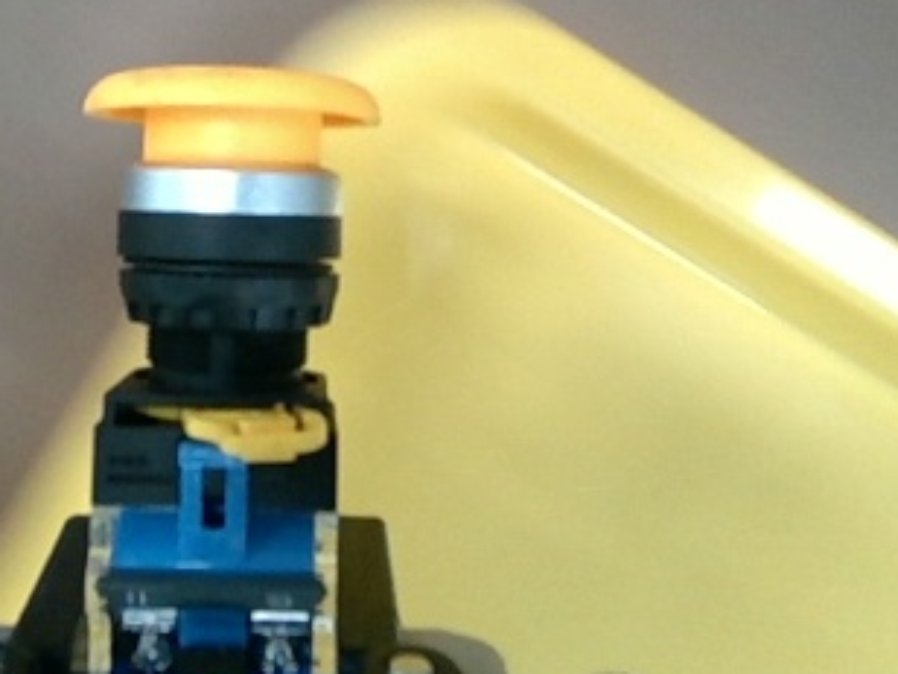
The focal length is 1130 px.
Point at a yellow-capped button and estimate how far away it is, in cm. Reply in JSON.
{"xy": [243, 118], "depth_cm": 14.0}
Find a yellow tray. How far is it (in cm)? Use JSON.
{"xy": [683, 433], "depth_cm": 24.2}
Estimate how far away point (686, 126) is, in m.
0.204
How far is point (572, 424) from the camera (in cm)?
24.2
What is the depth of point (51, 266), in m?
0.235
